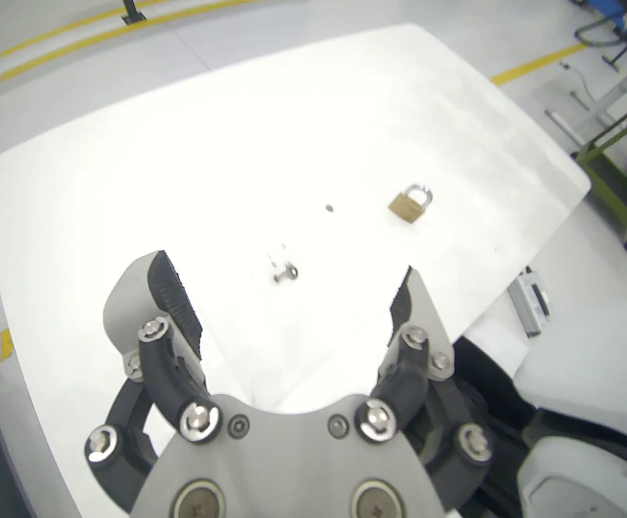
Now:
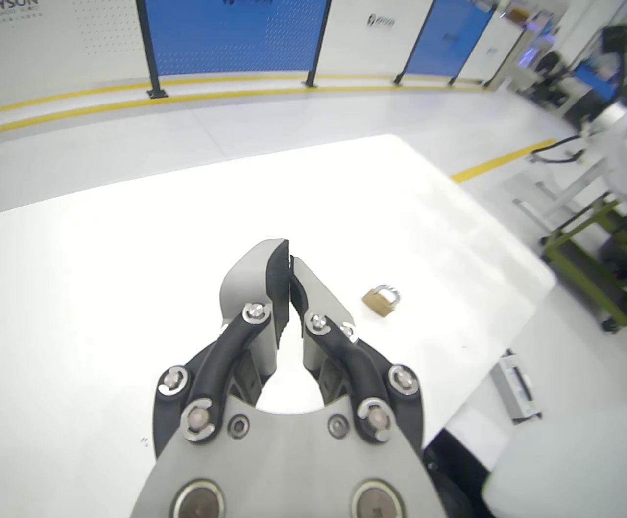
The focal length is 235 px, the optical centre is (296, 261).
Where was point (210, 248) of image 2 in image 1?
[221, 163]
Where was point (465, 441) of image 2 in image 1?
[484, 347]
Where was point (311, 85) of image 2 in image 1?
out of view
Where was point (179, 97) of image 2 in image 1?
[157, 18]
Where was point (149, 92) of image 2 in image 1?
[124, 18]
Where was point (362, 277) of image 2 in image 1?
[387, 184]
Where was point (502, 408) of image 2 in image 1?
[518, 322]
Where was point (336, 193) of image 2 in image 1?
[353, 94]
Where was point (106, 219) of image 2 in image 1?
[106, 143]
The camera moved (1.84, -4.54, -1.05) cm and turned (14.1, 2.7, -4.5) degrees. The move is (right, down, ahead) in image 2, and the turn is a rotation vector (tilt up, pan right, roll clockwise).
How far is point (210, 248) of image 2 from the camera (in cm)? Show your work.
Same point in image 1: (221, 163)
Lens distortion: small
Without the rotation = (221, 163) rotated by (-14.1, -2.7, 4.5) degrees = (220, 219)
Shift in y = 219 - 248 = -29 px
Pixels from centre = 219 - 261 = -42 px
Depth = (focal length * move down - pixels from centre * move ahead) / shift = (235 * (-4.54) - (-42) * (-1.05)) / (-29) = (-1066.9 - 44.1) / (-29) = -1111 / (-29) = 38.3 cm
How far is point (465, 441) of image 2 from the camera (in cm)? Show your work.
Same point in image 1: (484, 347)
Lens distortion: too large to triangulate
Estimated depth ≈ 52.0 cm
